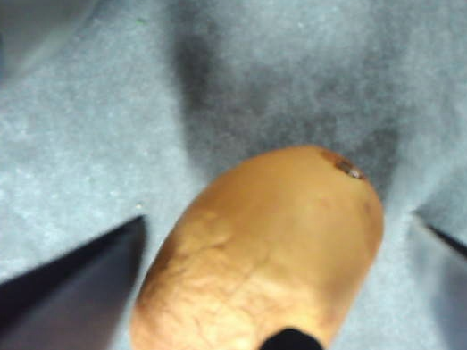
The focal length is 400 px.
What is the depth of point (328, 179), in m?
0.113
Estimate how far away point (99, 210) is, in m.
0.179
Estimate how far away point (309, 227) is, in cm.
10.5
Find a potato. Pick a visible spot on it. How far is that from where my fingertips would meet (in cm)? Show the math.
Where the fingertips would meet: pixel (288, 244), depth: about 12.3 cm
Potato: pixel (262, 247), depth: about 10.3 cm
Forward = object depth - fingertip depth = 10.3 - 12.3 = -2.0 cm
Right of the fingertips: about -0.7 cm
Down from the fingertips: about -0.4 cm
Total distance = sqrt(forward^2 + right^2 + down^2) = sqrt((-2.0)^2 + (-0.7)^2 + (-0.4)^2) = 2.2 cm
